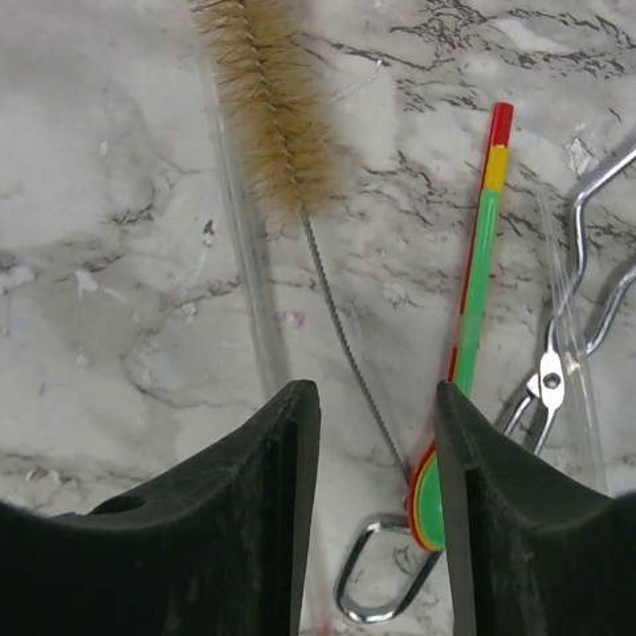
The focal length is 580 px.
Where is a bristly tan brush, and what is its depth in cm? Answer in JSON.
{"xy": [273, 105], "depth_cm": 16.7}
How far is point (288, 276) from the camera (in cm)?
18.2
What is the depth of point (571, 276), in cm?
17.6
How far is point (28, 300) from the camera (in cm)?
18.9
